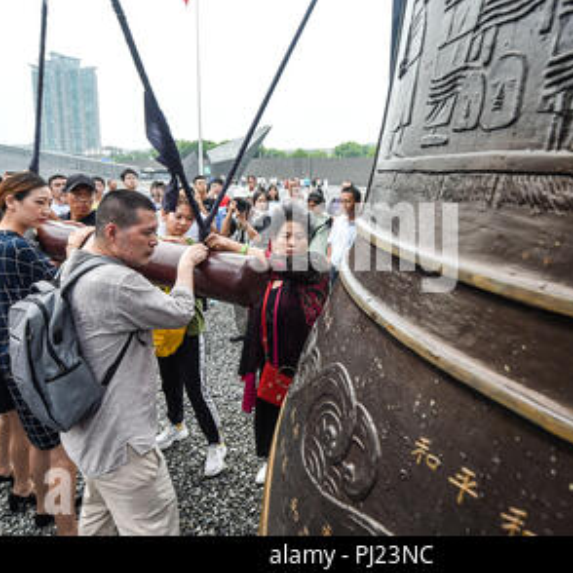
Question: What distance is the black backpack @ [55, 355] from the camera at (m)? Number only.
Answer: 1.38

Question: Can you tell how far the point at [230, 267] is from the camera (m)? Number only.
Answer: 1.48

Question: In this image, is the point at [119, 211] over 2.1 meters away from the camera?
Answer: no

Question: distance camera the point at [457, 445]
In m, please. Number only.
Answer: 0.73

Question: Estimate the true distance between the point at [119, 211] and the black backpack @ [55, 355]. In m, please. Number only.
Answer: 0.45

